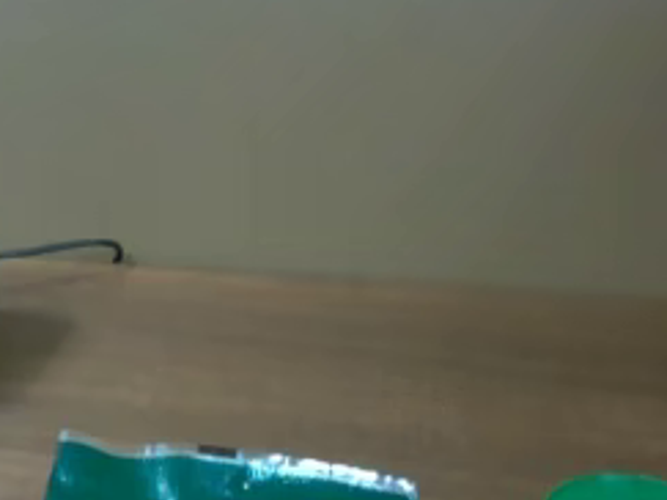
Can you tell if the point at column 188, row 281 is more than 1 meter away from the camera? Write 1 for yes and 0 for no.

0

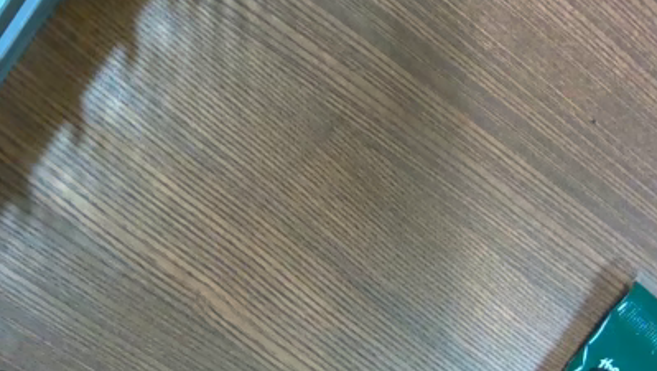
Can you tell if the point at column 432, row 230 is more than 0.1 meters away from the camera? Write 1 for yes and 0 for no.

1

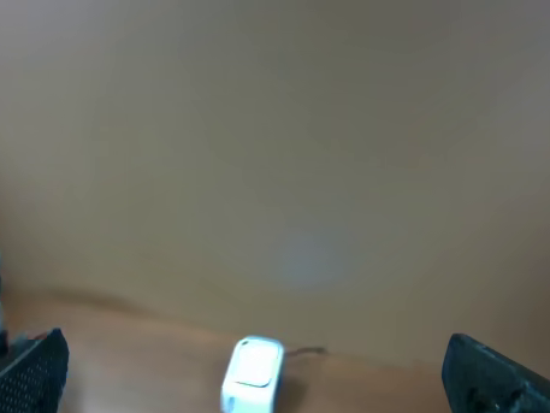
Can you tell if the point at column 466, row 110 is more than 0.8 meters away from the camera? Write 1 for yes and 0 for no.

0

